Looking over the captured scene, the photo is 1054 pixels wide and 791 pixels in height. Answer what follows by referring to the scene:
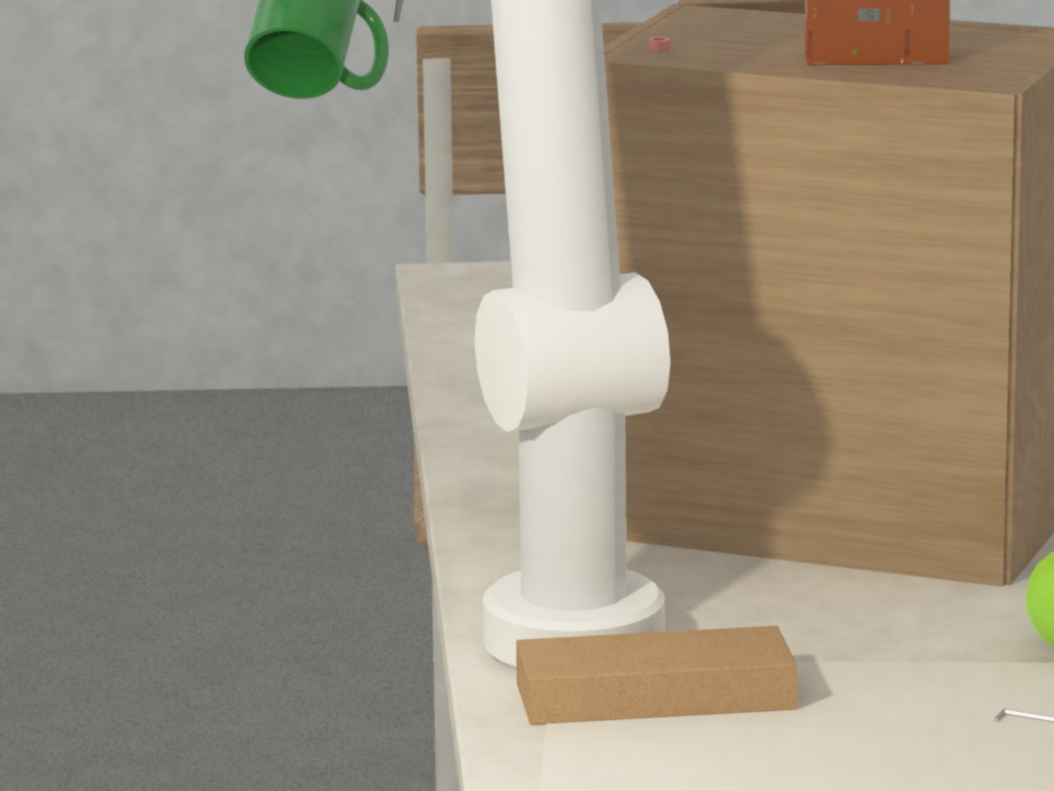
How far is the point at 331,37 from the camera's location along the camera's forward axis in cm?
286.1

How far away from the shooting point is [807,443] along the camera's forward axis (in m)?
2.741

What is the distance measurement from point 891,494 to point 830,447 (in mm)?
48

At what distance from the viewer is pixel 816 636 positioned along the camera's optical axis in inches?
103.94

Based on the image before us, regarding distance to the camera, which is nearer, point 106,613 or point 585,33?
point 585,33

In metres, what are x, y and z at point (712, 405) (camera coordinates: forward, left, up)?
(2.758, -0.119, -0.006)

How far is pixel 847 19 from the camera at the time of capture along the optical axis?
2.693 m

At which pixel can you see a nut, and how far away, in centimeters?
(659, 44), 274.1 centimeters

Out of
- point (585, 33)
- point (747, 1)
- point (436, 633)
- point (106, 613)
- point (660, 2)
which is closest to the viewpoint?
point (585, 33)

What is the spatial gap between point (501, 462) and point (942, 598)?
39.1 centimetres

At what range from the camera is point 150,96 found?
19.340 feet

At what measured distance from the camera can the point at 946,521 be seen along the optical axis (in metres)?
2.721

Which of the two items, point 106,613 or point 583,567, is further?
point 106,613

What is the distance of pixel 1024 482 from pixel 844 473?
0.114 metres

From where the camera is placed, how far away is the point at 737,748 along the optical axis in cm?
247.0

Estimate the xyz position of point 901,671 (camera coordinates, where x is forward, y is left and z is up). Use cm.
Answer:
(258.2, -22.4, -16.5)

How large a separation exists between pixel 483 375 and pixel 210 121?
3.368 m

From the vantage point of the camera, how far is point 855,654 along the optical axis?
2.611 m
